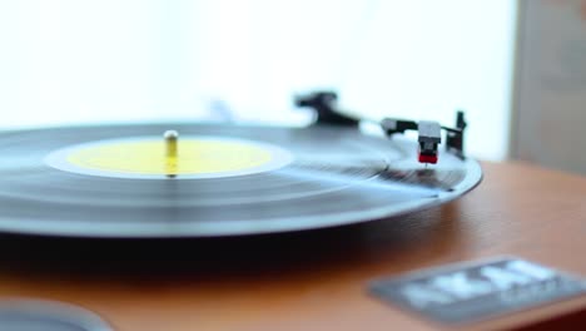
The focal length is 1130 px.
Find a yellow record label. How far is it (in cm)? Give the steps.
Location: (170, 164)
Opposite edges: (48, 159), (291, 157)
Apparent span = √((291 - 48)² + (159 - 157)²) = 243 px
Real span ≈ 10.3 cm
Depth = focal length · real span / apparent span = 1130 · 10.3 / 243 = 47.9 cm
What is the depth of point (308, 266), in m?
0.38
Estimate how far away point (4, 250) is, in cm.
39.1
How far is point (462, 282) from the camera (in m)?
0.36
